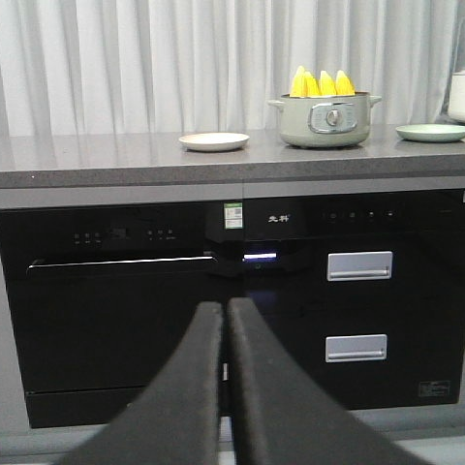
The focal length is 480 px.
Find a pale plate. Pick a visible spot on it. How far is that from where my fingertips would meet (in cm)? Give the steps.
Where the fingertips would meet: pixel (224, 333), depth ≈ 12.0 cm
Pale plate: pixel (227, 144), depth ≈ 125.4 cm
Ahead = object depth − fingertip depth = 125.4 − 12.0 = 113.4 cm
Right of the fingertips ≈ 1.0 cm
Down from the fingertips ≈ -21.0 cm
Straight-line distance = √(ahead² + right² + down²) = √(113.4² + 1.0² + (-21.0)²) = 115.3 cm
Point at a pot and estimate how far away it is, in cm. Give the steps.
Location: (327, 120)
Edges: (324, 96), (326, 147)
Size in pixels = √((326 − 324)² + (147 − 96)²) = 51 px
True size ≈ 12.5 cm
Depth = focal length × true size / size in pixels = 480 × 12.5 / 51 = 117.6 cm
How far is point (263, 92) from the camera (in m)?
1.690
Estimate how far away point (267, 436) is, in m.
0.064
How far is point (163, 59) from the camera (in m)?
1.648
